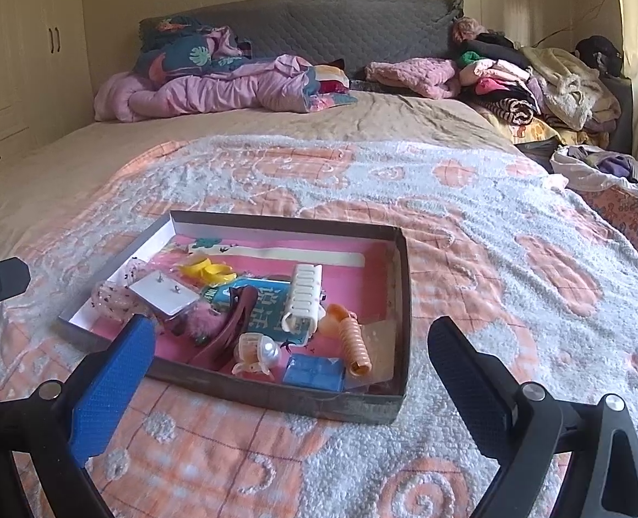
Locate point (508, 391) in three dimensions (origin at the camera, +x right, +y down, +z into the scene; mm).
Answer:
(48, 34, 71)

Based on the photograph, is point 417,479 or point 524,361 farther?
point 524,361

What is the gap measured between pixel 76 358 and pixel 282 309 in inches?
8.16

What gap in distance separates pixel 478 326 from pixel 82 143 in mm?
1386

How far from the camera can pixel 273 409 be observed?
23.1cm

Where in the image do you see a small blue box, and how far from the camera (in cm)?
(314, 374), 23.0 cm

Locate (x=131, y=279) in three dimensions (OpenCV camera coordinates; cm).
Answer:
(-19.1, 2.5, 30.9)

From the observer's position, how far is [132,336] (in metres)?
0.092

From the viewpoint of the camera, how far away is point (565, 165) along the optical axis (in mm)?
1060

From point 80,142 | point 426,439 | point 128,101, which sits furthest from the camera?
point 128,101

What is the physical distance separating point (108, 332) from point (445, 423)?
0.307m

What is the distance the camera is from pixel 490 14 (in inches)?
62.48

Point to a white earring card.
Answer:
[164,294]

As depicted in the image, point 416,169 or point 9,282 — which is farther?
point 416,169

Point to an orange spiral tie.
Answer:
(353, 341)

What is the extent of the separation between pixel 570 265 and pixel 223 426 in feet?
1.422

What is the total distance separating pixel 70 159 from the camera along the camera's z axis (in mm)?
855

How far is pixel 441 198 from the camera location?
529mm

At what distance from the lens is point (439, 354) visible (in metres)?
0.105

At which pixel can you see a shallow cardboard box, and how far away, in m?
(240,387), 0.219 m

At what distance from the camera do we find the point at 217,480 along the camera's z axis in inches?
7.31
